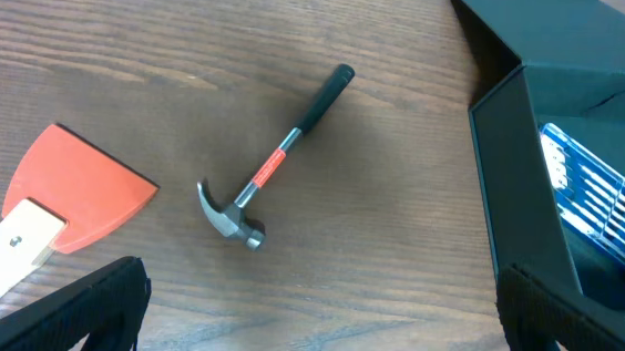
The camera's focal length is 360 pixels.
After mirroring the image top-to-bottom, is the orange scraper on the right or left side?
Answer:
left
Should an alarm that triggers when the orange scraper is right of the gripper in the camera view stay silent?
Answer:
yes
